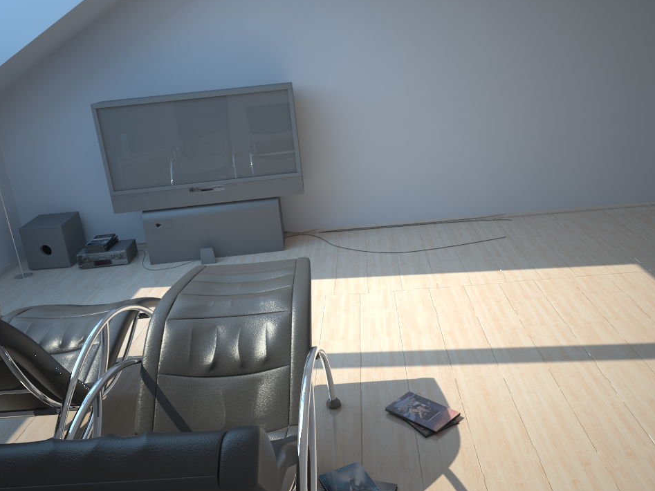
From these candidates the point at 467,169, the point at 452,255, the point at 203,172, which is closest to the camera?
the point at 452,255

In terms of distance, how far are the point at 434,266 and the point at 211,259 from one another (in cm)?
195

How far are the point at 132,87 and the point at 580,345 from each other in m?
4.38

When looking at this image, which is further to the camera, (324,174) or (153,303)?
(324,174)

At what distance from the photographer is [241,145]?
17.5 ft

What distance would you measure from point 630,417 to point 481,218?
3.29m

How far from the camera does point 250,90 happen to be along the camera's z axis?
517cm

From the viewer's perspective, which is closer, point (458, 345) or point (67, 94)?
point (458, 345)

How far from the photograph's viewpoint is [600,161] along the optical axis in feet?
18.6

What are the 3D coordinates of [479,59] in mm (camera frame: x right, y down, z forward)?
(1348, -1651, 5429)

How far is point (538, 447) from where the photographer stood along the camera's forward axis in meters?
2.64

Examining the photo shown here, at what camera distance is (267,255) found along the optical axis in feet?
18.0

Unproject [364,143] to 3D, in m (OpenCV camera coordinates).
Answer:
(0.35, -0.95, 5.71)

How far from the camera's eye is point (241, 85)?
5594 millimetres

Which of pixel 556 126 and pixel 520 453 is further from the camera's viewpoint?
pixel 556 126

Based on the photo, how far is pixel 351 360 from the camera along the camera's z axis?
11.6ft

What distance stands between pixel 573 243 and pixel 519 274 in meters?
0.84

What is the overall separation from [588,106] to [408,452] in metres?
4.08

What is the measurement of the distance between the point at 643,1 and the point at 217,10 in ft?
12.0

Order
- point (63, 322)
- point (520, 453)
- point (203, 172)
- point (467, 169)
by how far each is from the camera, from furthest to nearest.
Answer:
point (467, 169), point (203, 172), point (63, 322), point (520, 453)

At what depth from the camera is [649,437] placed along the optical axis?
2630 millimetres

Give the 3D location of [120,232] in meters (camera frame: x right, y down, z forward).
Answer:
(-2.04, -0.13, 6.10)

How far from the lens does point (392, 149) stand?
5719 millimetres
